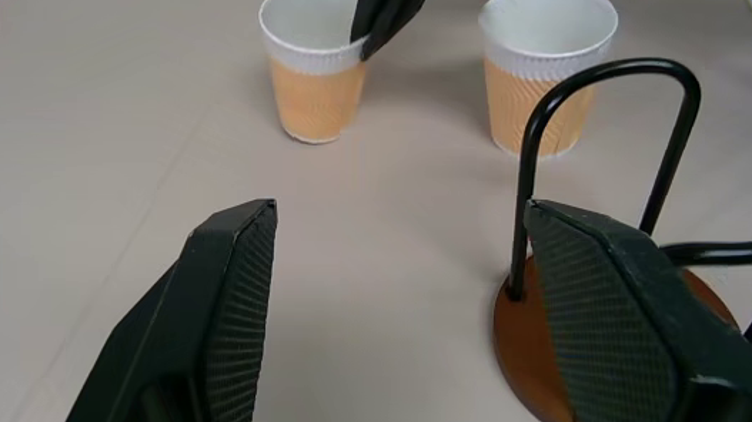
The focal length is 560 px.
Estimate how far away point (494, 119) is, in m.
0.349
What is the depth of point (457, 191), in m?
0.342
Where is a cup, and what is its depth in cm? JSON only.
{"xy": [306, 16], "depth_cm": 38.1}
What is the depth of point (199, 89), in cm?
45.7
